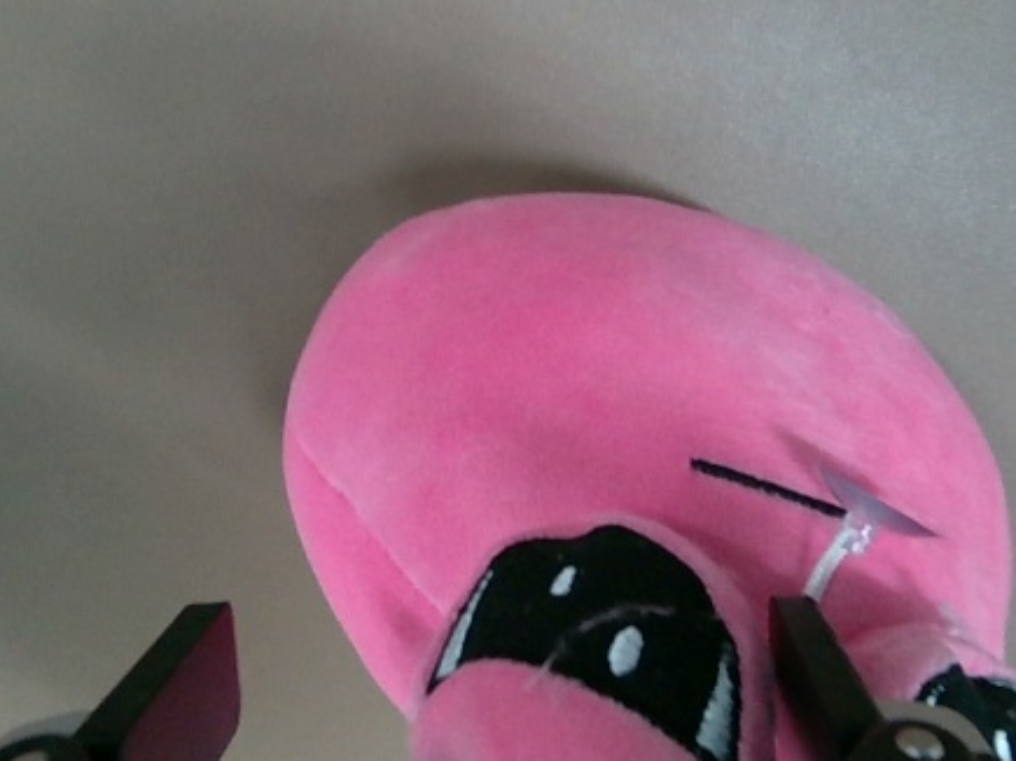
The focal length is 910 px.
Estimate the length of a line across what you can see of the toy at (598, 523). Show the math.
Physical size ≈ 18.3 cm
Opposite edges: (323, 589), (980, 434)
Size in the image = sqrt((980 - 323)^2 + (589 - 434)^2) = 675 px
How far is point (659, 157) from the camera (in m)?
0.267
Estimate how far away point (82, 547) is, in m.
0.309
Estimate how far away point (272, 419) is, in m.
0.294
